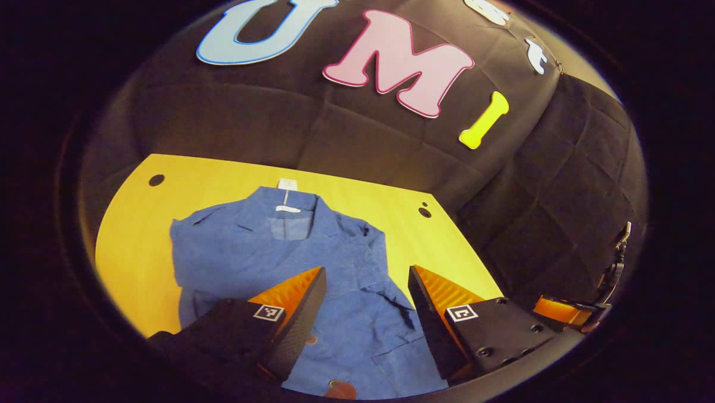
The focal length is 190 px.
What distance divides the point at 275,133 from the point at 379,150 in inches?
11.38

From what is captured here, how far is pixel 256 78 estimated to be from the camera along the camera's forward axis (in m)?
0.31

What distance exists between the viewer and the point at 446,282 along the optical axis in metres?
0.11

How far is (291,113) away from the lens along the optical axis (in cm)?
40.0

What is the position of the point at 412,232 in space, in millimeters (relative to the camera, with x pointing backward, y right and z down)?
(-477, 146, 92)

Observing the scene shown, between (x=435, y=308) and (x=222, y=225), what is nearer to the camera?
(x=435, y=308)

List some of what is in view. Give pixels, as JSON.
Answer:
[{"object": "blue collared garment", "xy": [271, 248]}, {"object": "yellow table", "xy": [134, 242]}]

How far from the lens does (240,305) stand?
0.07 m

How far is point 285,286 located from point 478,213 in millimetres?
786

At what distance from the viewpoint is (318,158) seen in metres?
0.51

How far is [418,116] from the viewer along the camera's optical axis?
447 mm

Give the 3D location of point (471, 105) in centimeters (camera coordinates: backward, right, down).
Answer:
(-42.0, 33.3, -32.8)

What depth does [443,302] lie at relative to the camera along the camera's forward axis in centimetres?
8.6

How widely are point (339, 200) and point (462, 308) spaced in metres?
0.42

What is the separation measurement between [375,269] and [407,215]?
254 millimetres

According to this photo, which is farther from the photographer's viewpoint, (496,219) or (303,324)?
(496,219)

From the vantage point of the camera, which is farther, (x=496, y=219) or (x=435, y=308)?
(x=496, y=219)

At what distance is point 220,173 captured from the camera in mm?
413
